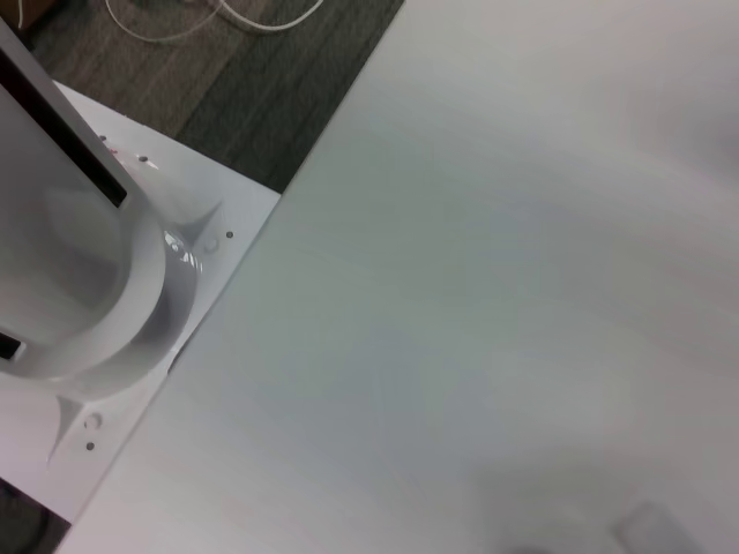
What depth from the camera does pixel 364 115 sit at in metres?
0.233

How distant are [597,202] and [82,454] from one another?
0.572 m

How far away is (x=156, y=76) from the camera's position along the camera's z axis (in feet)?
3.641

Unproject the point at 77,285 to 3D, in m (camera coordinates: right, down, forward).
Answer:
(-0.245, 0.006, 0.578)

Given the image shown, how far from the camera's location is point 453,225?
0.720 feet

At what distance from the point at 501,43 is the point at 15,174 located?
1.192 ft

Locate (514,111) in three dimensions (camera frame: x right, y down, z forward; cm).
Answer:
(4.5, -5.5, 23.1)

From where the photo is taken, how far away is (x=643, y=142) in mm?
226

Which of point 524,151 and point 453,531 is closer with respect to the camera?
point 453,531

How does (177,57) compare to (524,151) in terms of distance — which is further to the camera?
(177,57)

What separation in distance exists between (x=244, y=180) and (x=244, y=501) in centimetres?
59.8

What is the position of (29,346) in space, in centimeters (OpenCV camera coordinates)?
(-27.4, 5.4, 55.7)

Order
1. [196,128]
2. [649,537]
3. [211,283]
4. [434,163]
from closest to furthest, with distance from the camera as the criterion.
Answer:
[649,537]
[434,163]
[211,283]
[196,128]

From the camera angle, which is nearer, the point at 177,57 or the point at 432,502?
the point at 432,502

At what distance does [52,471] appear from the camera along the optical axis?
64.0 centimetres

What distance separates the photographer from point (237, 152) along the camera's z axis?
1.060m

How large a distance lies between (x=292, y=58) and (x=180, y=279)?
546mm

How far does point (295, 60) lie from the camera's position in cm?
110.3

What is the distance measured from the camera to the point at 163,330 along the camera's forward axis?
2.189 ft

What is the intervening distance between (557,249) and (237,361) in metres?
0.103

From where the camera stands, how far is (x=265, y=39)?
44.03 inches

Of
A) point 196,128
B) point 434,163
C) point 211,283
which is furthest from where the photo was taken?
point 196,128

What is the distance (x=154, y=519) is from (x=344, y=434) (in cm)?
5.7
